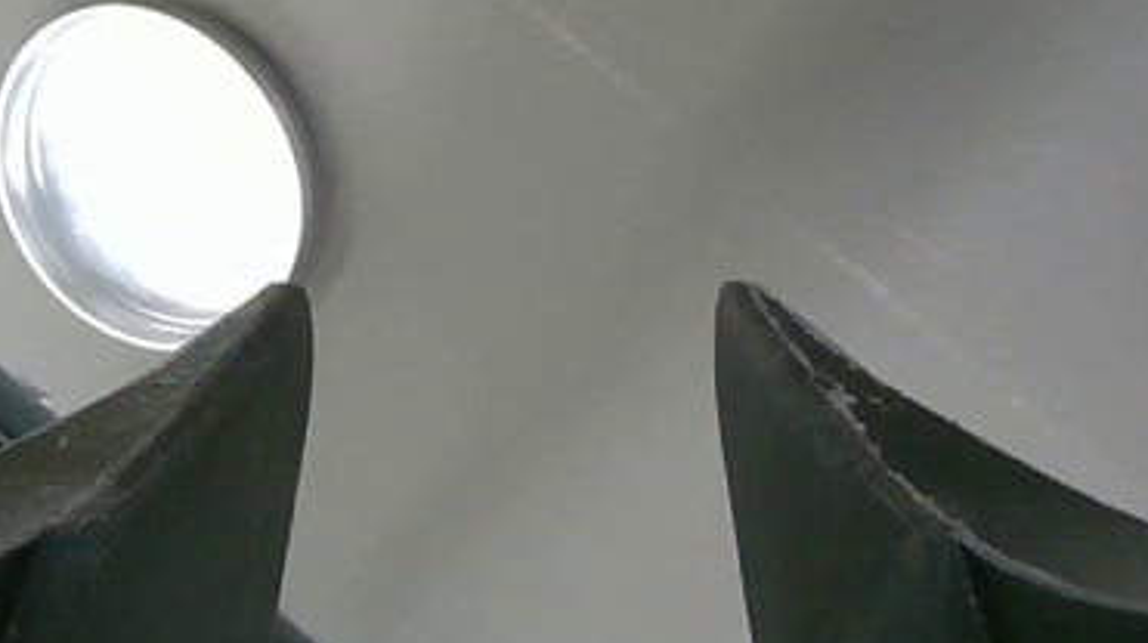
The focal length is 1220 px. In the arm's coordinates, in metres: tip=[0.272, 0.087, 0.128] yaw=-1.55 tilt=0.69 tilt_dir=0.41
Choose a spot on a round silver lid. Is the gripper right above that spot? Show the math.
Round silver lid: at (146, 140)
Where the gripper would land: (681, 120)
Offset right in the picture ≈ -0.133 m
Offset up in the picture ≈ -0.016 m
Picture right, in the arm's axes = (cos(yaw), sin(yaw)) = (cos(-1.55), sin(-1.55)) = (0.021, -1.000)
Picture up, in the arm's axes = (-sin(yaw), cos(yaw)) = (1.000, 0.021)
Move = offset right × picture right + offset up × picture up = -0.133 × (0.021, -1.000) + (-0.016) × (1.000, 0.021) = (-0.019, 0.133) m
Target = tip + move = (0.272, 0.087) + (-0.019, 0.133) = (0.253, 0.220) m
Length of the move = √((-0.019)² + 0.133²) = 0.134 m
Lined up (within 0.02 m)? 0.134 ≥ 0.02, so no
